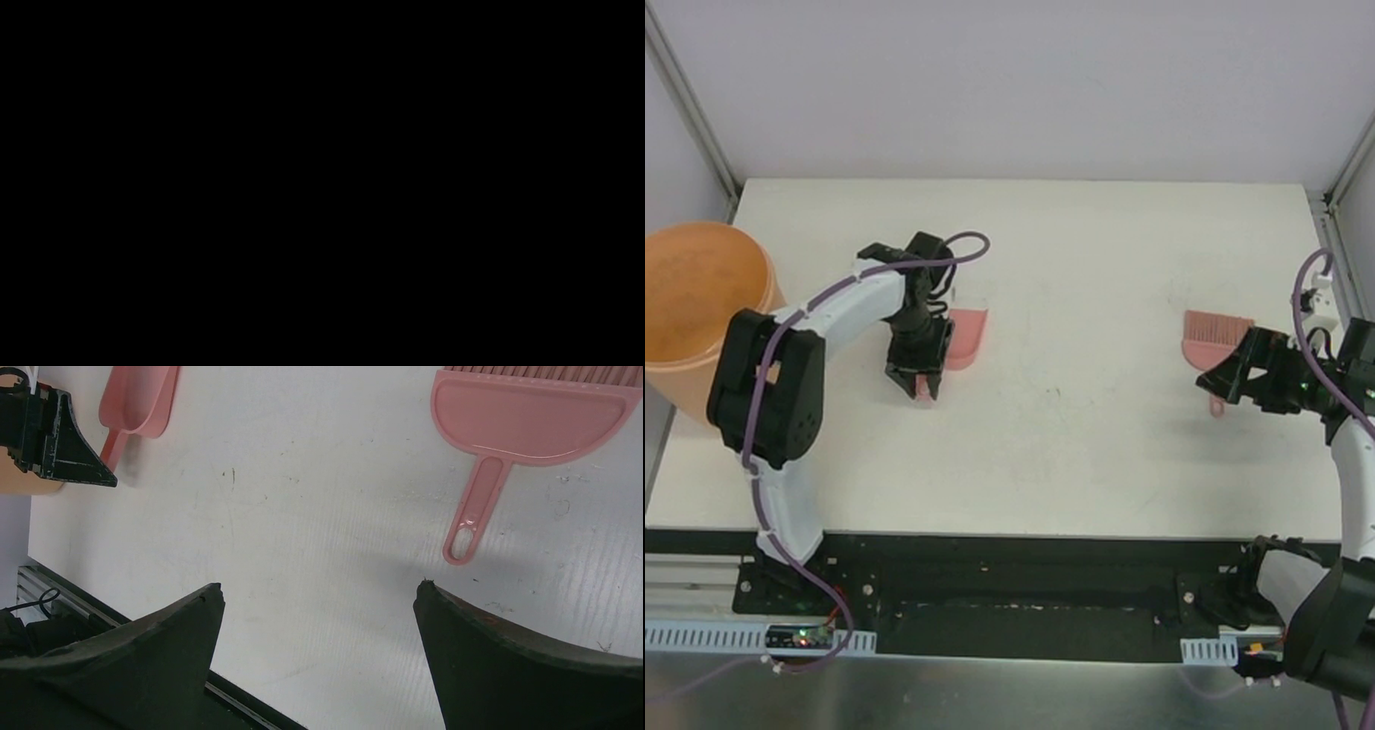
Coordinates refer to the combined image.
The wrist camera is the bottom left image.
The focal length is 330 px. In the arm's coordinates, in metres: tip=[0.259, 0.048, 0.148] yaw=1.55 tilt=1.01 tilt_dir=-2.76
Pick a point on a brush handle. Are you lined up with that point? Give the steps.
Brush handle: pixel (470, 517)
Going straight down, the gripper lands at: (409, 573)
Offset right in the picture ≈ 0.046 m
Offset up in the picture ≈ 0.042 m
Picture right, in the arm's axes = (cos(yaw), sin(yaw)) = (cos(1.55), sin(1.55)) = (0.021, 1.000)
Picture up, in the arm's axes = (-sin(yaw), cos(yaw)) = (-1.000, 0.021)
Move = offset right × picture right + offset up × picture up = 0.046 × (0.021, 1.000) + 0.042 × (-1.000, 0.021) = (-0.041, 0.047) m
Target = tip + move = (0.259, 0.048) + (-0.041, 0.047) = (0.218, 0.095) m
Length of the move = √((-0.041)² + 0.047²) = 0.062 m
Lined up (within 0.02 m)? 0.062 ≥ 0.02, so no
